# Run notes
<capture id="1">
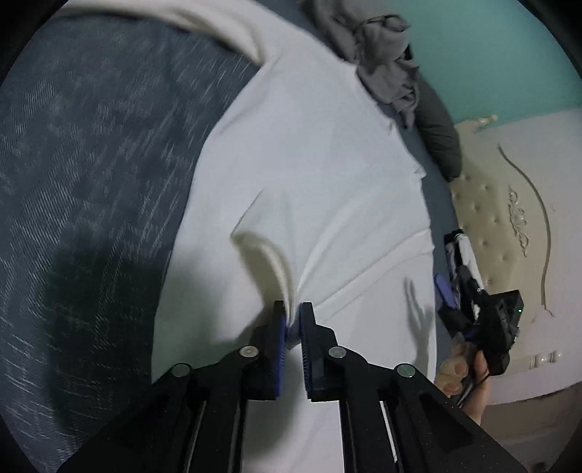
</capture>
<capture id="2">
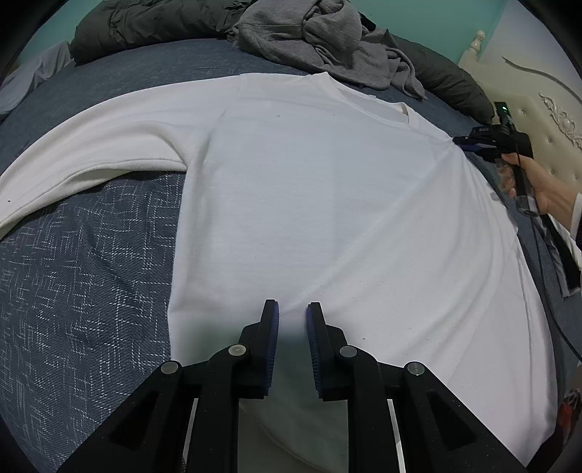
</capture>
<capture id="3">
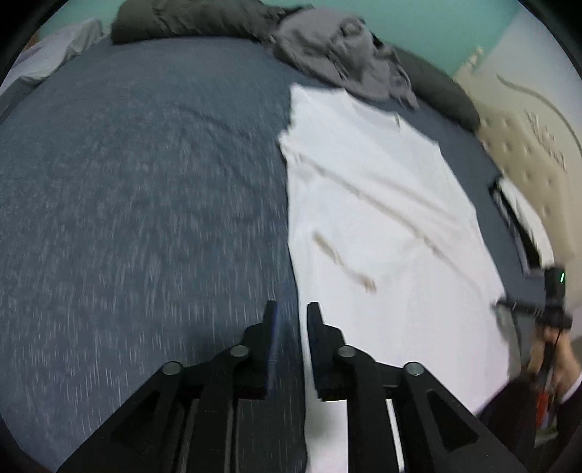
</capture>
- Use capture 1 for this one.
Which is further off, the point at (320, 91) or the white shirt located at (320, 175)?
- The point at (320, 91)
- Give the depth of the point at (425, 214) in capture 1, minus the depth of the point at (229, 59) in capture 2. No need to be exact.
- 15 cm
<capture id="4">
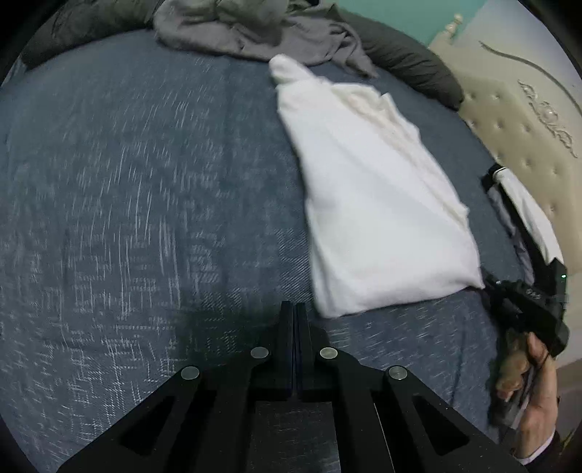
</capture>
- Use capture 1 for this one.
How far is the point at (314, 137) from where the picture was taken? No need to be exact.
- 18 cm
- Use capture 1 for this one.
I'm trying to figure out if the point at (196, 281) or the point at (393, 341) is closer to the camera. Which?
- The point at (196, 281)
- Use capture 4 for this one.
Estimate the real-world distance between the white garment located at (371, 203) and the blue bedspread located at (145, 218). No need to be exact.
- 16 cm
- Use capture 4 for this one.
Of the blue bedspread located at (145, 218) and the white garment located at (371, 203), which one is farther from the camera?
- The white garment
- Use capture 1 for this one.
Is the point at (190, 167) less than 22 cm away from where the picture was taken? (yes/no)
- Yes
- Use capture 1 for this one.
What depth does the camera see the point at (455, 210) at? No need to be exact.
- 96 cm
